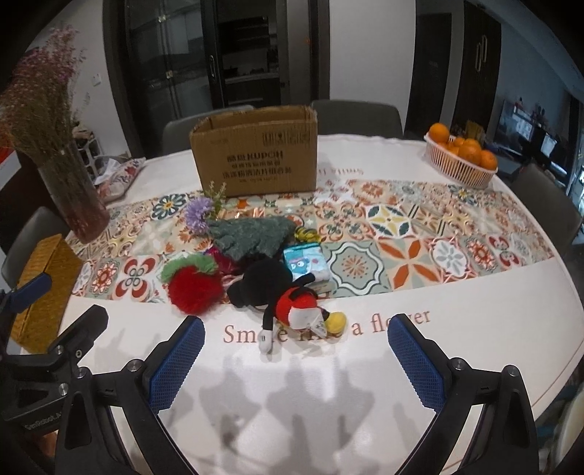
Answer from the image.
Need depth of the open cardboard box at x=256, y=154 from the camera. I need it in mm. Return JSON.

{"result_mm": 373}

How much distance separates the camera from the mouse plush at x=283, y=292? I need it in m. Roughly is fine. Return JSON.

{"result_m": 0.23}

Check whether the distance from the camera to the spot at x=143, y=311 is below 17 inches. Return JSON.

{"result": true}

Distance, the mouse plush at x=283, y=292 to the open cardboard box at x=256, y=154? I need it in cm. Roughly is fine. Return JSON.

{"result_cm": 27}

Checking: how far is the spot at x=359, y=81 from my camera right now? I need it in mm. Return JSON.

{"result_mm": 1126}

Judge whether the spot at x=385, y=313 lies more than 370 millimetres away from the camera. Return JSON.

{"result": false}

